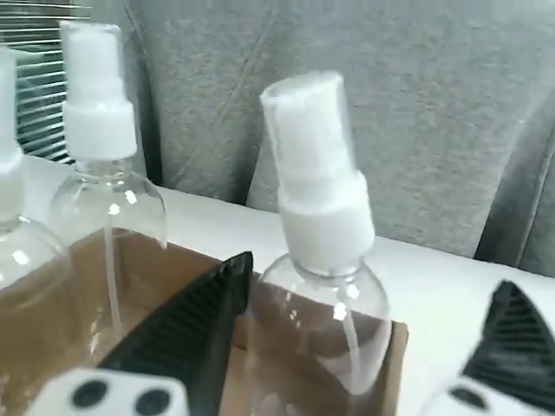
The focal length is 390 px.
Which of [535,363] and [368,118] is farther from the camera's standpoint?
[368,118]

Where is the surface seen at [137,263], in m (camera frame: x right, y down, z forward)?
(-0.067, 0.025, 0.175)

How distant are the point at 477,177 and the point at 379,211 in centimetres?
7.1

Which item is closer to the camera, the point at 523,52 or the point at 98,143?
the point at 98,143

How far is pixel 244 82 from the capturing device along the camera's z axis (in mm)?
299

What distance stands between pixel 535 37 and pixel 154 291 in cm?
26.1

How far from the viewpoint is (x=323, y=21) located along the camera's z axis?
0.257 m

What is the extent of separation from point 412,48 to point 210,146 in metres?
0.177

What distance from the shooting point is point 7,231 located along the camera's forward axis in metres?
0.105

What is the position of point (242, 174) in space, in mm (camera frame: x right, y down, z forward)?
(-39, -30, 343)

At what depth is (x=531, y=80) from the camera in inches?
9.59

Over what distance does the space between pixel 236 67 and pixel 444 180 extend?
17.4cm

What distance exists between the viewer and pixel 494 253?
308mm

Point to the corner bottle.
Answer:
[321, 303]

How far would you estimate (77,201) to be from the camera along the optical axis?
14.4 centimetres

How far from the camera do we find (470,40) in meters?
0.241

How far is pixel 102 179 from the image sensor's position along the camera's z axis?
144 millimetres

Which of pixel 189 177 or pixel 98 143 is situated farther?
pixel 189 177
